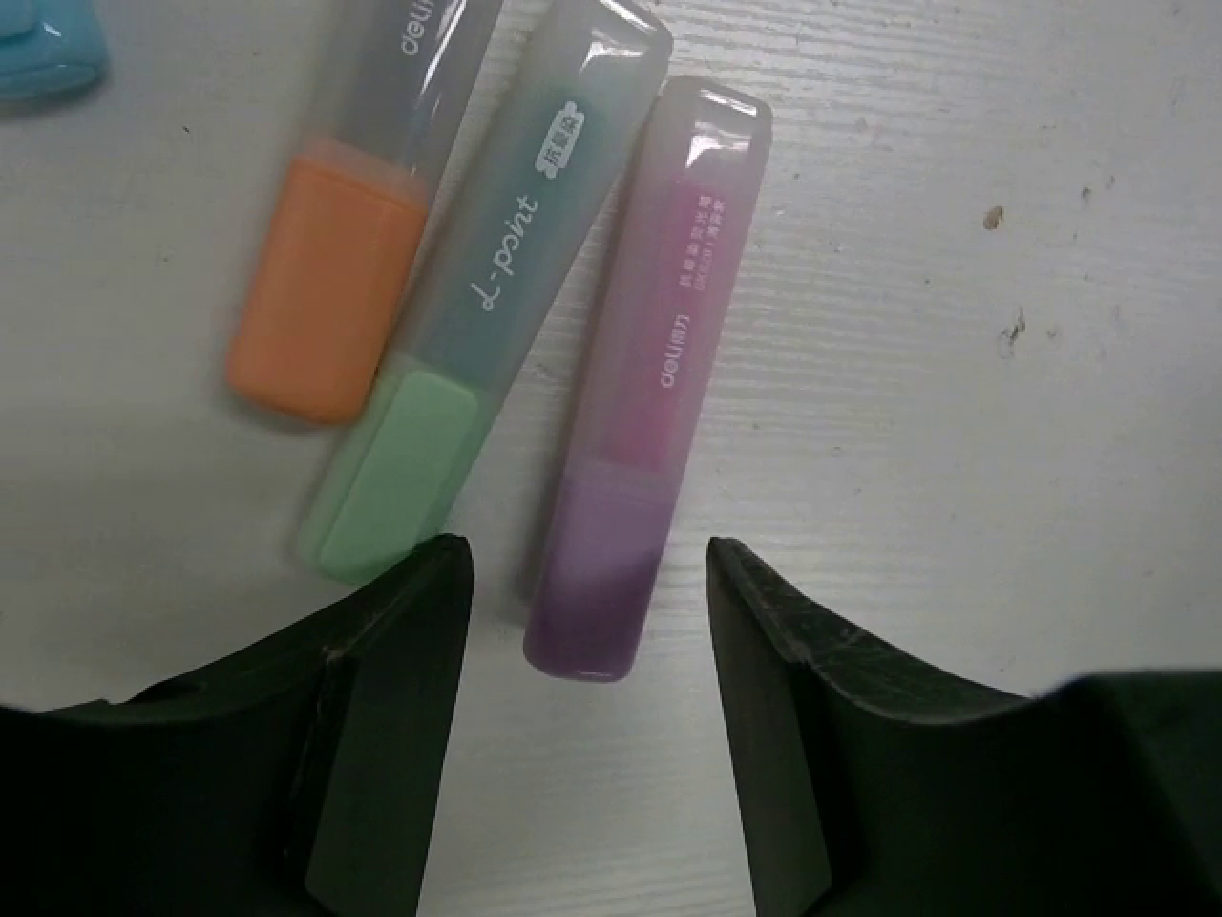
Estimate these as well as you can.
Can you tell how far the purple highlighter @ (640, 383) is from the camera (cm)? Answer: Approximately 14.5 cm.
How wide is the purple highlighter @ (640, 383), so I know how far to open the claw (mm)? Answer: I'd put it at 24 mm.
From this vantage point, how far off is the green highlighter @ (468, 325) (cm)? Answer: 13.5 cm.
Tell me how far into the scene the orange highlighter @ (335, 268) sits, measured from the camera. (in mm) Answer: Its depth is about 125 mm.
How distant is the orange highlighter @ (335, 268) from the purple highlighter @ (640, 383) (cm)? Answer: approx 5.8 cm
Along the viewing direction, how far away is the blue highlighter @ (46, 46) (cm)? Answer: About 11.1 cm.
